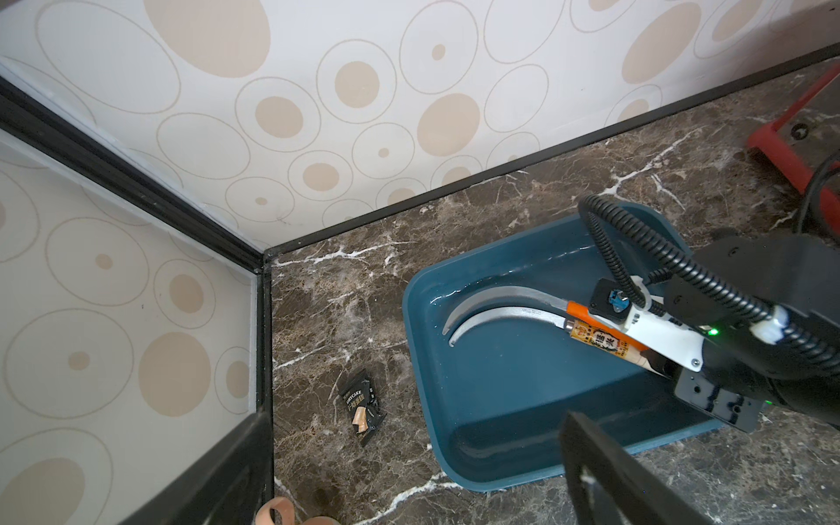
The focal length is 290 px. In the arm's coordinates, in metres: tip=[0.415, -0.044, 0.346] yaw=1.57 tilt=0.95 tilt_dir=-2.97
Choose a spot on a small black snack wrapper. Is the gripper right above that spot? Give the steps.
Small black snack wrapper: at (357, 394)
Spot straight below the gripper: (473, 420)
Error right in the image ≈ -0.157 m
Error up in the image ≈ 0.030 m
Image right, in the arm's axes = (cos(yaw), sin(yaw)) = (cos(1.57), sin(1.57)) = (0.001, 1.000)
Image up, in the arm's axes = (-sin(yaw), cos(yaw)) = (-1.000, 0.001)
Move = error right × image right + error up × image up = -0.157 × (0.001, 1.000) + 0.030 × (-1.000, 0.001) = (-0.030, -0.157) m
New position = tip + move = (0.415, -0.044) + (-0.030, -0.157) = (0.385, -0.201) m
Distance to move = √((-0.030)² + (-0.157)²) = 0.160 m
Lined up (within 0.02 m)? 0.160 ≥ 0.02, so no
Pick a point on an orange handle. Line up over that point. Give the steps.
Orange handle: at (575, 310)
Spot straight below the gripper: (473, 420)
Error right in the image ≈ 0.139 m
Error up in the image ≈ 0.116 m
Image right, in the arm's axes = (cos(yaw), sin(yaw)) = (cos(1.57), sin(1.57)) = (0.001, 1.000)
Image up, in the arm's axes = (-sin(yaw), cos(yaw)) = (-1.000, 0.001)
Move = error right × image right + error up × image up = 0.139 × (0.001, 1.000) + 0.116 × (-1.000, 0.001) = (-0.116, 0.139) m
New position = tip + move = (0.415, -0.044) + (-0.116, 0.139) = (0.299, 0.095) m
Distance to move = √((-0.116)² + 0.139²) = 0.181 m
Lined up already (within 0.02 m)? 0.181 ≥ 0.02, so no
